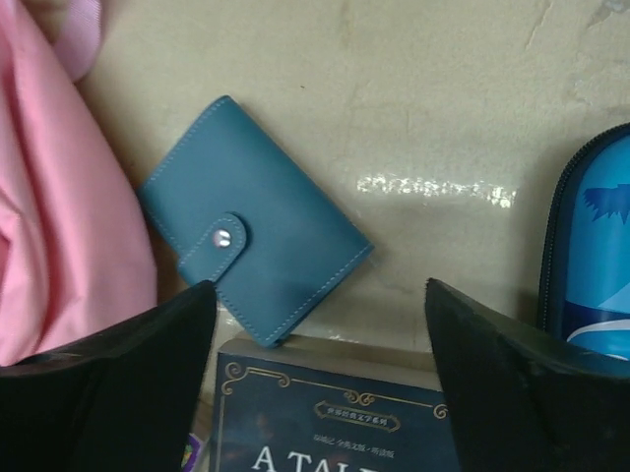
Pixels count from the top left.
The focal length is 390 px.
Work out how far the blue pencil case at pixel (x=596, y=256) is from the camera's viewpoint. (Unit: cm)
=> Approx. 13.8 cm
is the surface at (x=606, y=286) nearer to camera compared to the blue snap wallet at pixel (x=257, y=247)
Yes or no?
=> Yes
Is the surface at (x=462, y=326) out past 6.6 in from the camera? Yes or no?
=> No
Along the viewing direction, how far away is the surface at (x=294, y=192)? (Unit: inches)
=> Approx. 7.2 in
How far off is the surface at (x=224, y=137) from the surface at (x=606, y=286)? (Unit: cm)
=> Approx. 17.0 cm
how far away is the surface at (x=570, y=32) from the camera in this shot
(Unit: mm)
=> Approx. 170 mm
